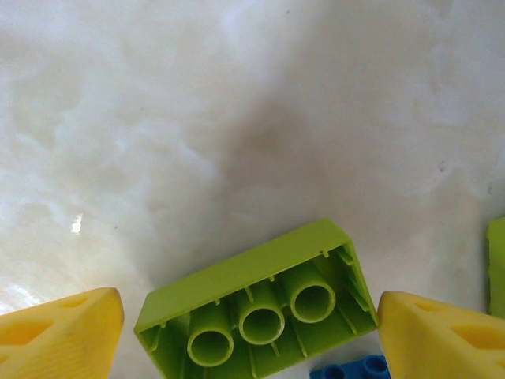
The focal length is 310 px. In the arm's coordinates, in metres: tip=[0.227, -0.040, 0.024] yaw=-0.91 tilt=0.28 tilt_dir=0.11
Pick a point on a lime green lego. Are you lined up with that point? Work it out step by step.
Lime green lego: pixel (298, 311)
Where the gripper would land: (249, 305)
Offset right in the picture ≈ 0.014 m
Offset up in the picture ≈ 0.000 m
Picture right, in the arm's axes = (cos(yaw), sin(yaw)) = (cos(-0.91), sin(-0.91)) = (0.614, -0.790)
Picture up, in the arm's axes = (-sin(yaw), cos(yaw)) = (0.790, 0.614)
Move = offset right × picture right + offset up × picture up = 0.014 × (0.614, -0.790) + 0.000 × (0.790, 0.614) = (0.009, -0.011) m
New position = tip + move = (0.227, -0.040) + (0.009, -0.011) = (0.236, -0.051) m
Length of the move = √(0.009² + (-0.011)²) = 0.014 m
Lined up (within 0.02 m)? 0.014 < 0.02, so yes
